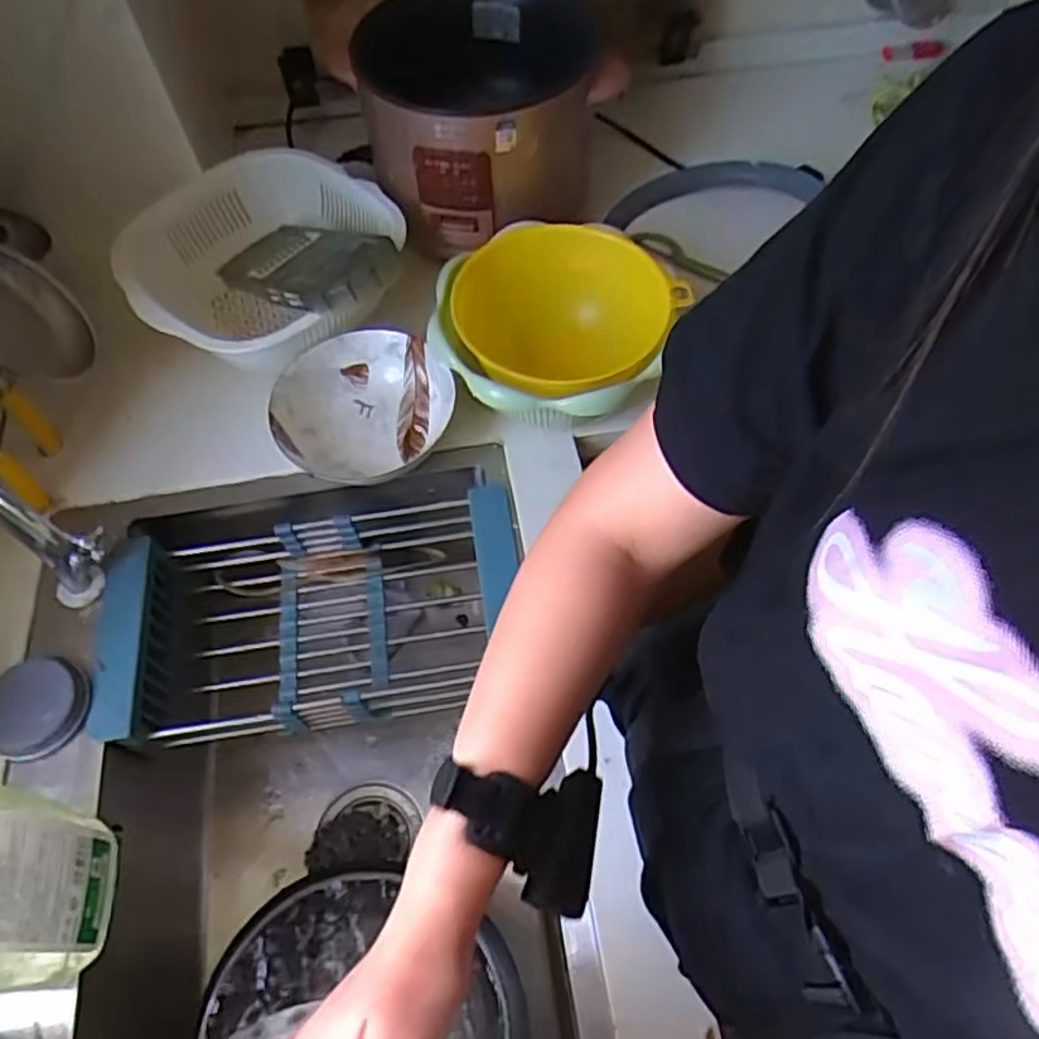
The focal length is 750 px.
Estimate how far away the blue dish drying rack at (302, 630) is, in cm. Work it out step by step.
Edge pixels: (96, 627), (513, 578)
Actual size ≈ 40.2 cm
Size in the image = √((513 − 96)² + (627 − 578)²) = 420 px
Depth = focal length × actual size ÷ size in the image = 750 × 40.2 ÷ 420 = 71.8 cm
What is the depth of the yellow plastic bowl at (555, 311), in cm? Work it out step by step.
Edge pixels: (449, 298), (688, 298)
Actual size ≈ 24.5 cm
Size in the image = 688 − 449 = 239 px
Depth = focal length × actual size ÷ size in the image = 750 × 24.5 ÷ 239 = 76.9 cm
